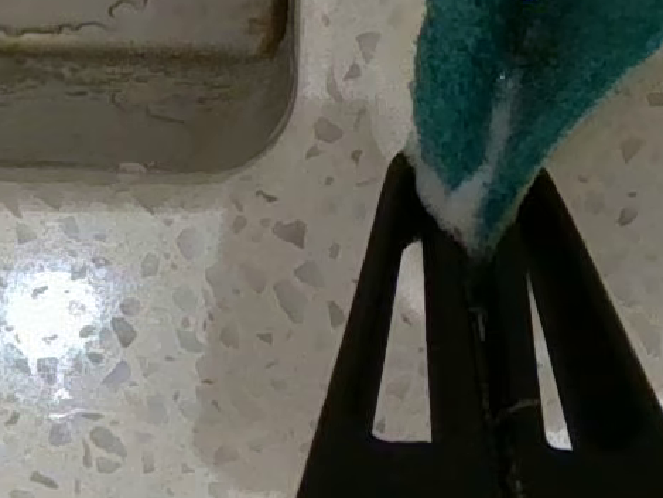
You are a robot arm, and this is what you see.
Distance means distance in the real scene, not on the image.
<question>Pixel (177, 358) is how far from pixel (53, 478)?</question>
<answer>1.0 inches</answer>
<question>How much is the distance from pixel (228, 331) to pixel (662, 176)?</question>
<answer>2.6 inches</answer>
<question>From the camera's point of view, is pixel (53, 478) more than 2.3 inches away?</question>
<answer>Yes</answer>
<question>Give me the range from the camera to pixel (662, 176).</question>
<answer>5.0 inches</answer>
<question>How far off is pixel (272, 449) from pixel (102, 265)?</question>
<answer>1.4 inches</answer>
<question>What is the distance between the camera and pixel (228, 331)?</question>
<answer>5.2 inches</answer>
